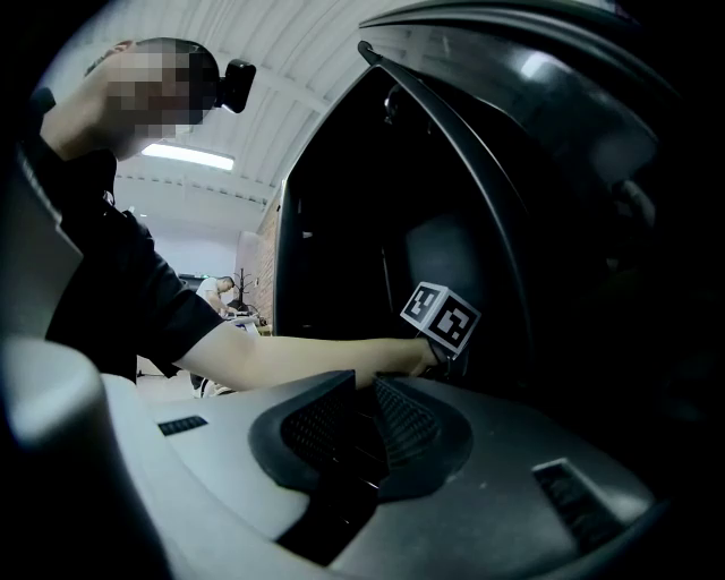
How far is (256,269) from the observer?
6.974ft

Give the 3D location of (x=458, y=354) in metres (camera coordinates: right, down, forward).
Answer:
(0.123, 0.086, 0.195)

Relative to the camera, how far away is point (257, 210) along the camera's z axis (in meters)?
2.33

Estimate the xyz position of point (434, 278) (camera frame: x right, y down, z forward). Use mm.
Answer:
(176, -22, 402)

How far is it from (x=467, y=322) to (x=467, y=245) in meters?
0.23

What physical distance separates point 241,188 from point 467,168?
293.9 cm

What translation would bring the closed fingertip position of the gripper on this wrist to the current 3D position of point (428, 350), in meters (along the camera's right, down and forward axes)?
(0.103, 0.040, 0.125)

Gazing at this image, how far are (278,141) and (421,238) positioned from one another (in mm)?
2218

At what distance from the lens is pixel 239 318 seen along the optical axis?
1201 millimetres

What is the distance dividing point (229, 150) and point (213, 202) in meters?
0.92

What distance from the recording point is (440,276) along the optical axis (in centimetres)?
39.2

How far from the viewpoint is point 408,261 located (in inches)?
17.94

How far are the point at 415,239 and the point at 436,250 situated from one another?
7.2 centimetres

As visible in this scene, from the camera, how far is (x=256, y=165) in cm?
175.2

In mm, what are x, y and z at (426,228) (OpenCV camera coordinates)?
(168, -155, 423)

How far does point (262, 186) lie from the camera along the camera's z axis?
2.12 metres

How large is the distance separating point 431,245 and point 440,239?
0.089ft

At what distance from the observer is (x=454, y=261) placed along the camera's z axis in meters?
0.37

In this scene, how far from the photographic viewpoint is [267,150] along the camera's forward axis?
158.5 centimetres
